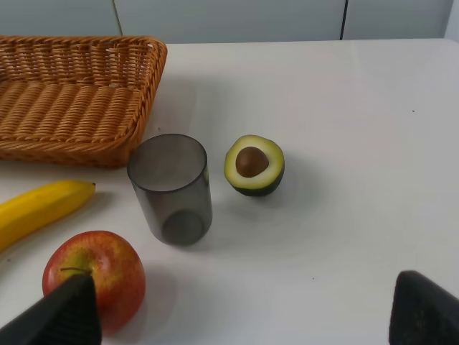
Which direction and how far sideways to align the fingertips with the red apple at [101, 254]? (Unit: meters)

0.104 m to the left.

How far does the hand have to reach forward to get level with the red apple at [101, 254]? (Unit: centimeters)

The red apple at [101, 254] is 19.5 cm ahead.

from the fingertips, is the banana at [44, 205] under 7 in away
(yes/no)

no

